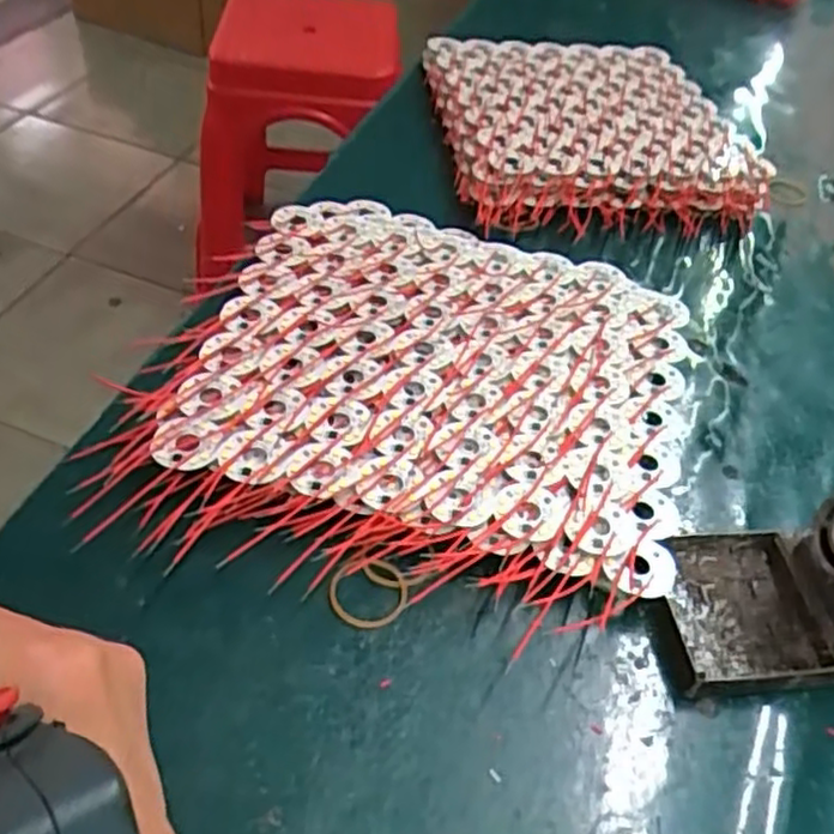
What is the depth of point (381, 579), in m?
0.336
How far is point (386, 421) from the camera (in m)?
0.407
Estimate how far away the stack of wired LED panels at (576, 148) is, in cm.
62.2
